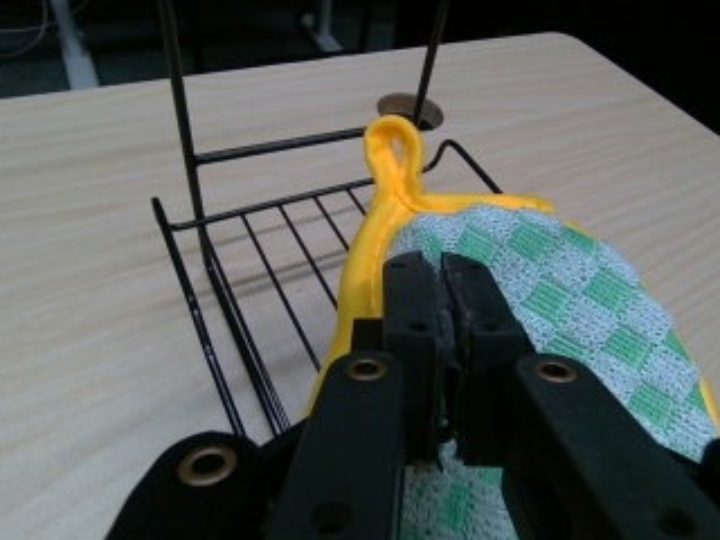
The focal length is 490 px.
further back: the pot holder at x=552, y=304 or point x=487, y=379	pot holder at x=552, y=304
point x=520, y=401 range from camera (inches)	2.7
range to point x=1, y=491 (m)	0.174
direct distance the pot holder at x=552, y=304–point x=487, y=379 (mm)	64
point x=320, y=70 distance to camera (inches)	14.9
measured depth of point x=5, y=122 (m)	0.298
